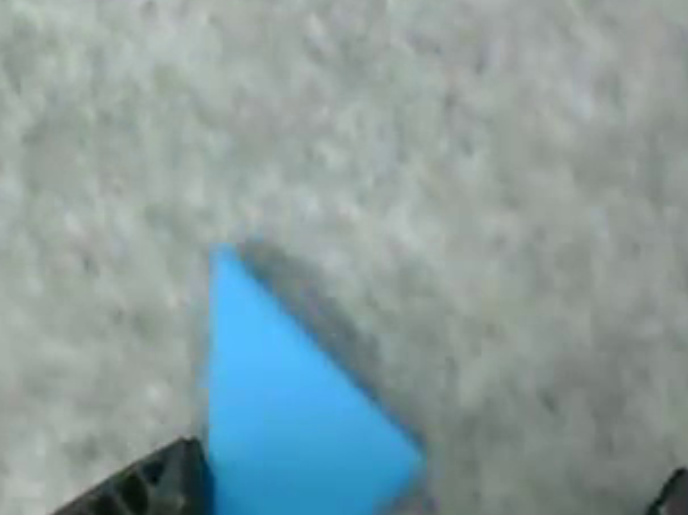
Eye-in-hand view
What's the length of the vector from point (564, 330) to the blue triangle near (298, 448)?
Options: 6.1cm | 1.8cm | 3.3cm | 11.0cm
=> 3.3cm
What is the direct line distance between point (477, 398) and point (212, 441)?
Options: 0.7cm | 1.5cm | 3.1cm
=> 3.1cm
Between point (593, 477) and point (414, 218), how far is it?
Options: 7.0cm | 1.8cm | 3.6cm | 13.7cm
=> 3.6cm
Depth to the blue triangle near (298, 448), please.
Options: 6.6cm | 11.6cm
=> 11.6cm
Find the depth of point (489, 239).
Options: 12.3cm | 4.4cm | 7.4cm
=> 12.3cm
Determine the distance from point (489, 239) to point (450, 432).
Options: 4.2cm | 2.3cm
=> 2.3cm
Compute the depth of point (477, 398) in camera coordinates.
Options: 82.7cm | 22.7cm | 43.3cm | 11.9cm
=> 11.9cm
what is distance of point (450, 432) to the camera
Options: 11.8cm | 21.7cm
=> 11.8cm
